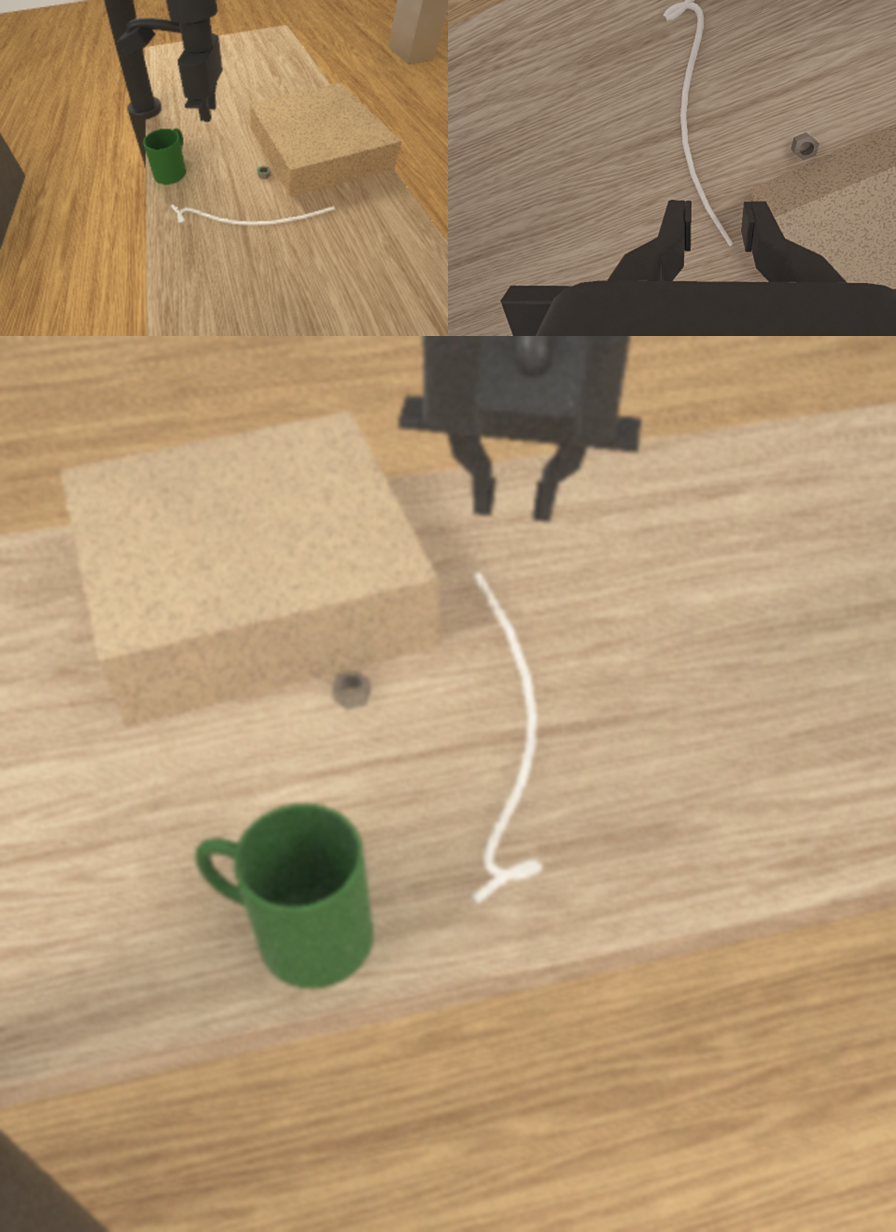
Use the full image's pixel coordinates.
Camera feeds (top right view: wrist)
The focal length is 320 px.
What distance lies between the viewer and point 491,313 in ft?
1.674

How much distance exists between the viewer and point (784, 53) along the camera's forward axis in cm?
31.6

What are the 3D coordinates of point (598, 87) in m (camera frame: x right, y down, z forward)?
(-0.077, -0.086, 0.344)

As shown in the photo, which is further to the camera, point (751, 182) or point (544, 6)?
point (751, 182)

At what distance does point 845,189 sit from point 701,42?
20.5 centimetres

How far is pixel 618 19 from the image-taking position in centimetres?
31.3

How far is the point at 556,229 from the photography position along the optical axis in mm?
431

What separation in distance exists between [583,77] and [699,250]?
0.862 ft

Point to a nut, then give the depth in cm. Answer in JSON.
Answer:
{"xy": [809, 150], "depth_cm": 35.3}

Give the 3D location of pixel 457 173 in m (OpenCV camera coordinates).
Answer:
(-0.253, 0.006, 0.401)

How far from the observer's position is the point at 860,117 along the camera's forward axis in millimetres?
339

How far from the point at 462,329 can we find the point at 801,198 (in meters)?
0.555

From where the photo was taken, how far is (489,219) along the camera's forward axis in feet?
1.410

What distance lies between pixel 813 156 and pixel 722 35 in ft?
0.543

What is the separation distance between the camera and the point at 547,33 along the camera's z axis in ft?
1.063

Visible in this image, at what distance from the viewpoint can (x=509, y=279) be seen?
0.476 meters
